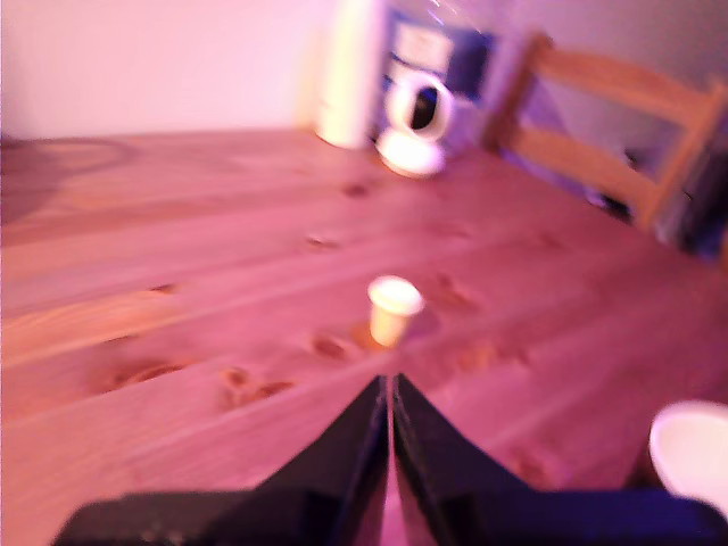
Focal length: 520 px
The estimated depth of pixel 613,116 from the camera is 45 inches.
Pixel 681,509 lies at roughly 2 inches from the camera.
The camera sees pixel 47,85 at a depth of 21 inches.
